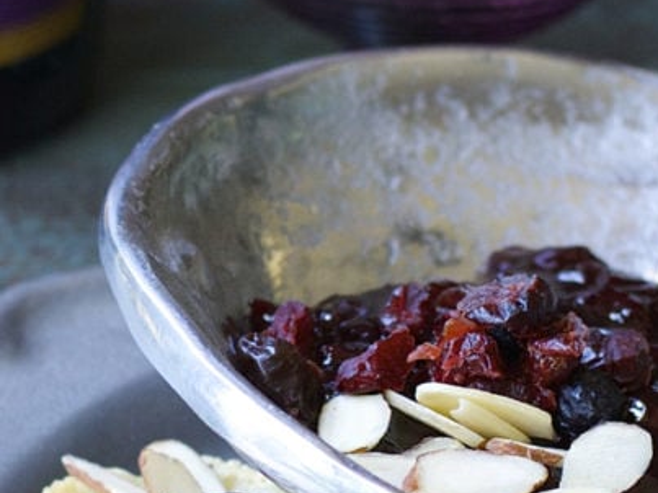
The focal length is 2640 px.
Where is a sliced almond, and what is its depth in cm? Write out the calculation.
Position in the image: (472, 480)
Opposite edges: (404, 484), (547, 475)
Span in the image = √((547 - 404)² + (484 - 475)²) = 143 px
Real span ≈ 2.2 cm
Distance = focal length · real span / span in the image = 2640 · 2.2 / 143 = 40.6 cm
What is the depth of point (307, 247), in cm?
49.8
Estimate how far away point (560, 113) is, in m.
0.519
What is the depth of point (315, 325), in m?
0.454
